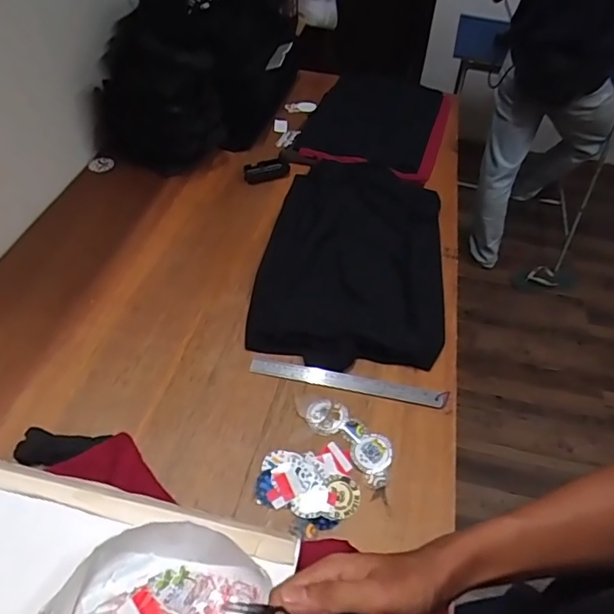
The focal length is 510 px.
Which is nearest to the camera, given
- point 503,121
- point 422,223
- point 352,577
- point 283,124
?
point 352,577

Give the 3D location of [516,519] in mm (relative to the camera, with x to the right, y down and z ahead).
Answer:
(169, 171, 409)

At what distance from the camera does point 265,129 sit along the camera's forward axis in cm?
134.6

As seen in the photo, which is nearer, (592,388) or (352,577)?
(352,577)

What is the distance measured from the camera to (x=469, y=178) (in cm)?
260.5

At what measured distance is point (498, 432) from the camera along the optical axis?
5.497ft

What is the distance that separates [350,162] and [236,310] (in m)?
0.496

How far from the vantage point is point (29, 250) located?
1.046 m

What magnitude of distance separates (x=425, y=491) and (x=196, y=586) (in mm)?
373

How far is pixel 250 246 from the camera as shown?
1035 millimetres

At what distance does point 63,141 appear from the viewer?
1159 millimetres

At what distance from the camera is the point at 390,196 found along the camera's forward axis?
1164 mm

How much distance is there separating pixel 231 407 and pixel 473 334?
138.9cm

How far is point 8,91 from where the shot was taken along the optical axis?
40.62 inches

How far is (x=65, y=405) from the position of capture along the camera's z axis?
80.6 centimetres

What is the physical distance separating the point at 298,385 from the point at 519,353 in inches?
53.17

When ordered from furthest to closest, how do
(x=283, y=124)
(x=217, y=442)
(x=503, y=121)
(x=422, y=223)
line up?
(x=503, y=121)
(x=283, y=124)
(x=422, y=223)
(x=217, y=442)

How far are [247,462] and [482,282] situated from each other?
1.633 meters

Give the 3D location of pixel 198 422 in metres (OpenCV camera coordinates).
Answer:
(-0.167, 0.179, 0.805)

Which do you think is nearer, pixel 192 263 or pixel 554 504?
pixel 554 504

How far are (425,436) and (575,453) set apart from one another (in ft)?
3.648

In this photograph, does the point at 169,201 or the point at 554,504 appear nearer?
the point at 554,504

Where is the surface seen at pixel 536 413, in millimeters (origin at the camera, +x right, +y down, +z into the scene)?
(796, 367, 1731)
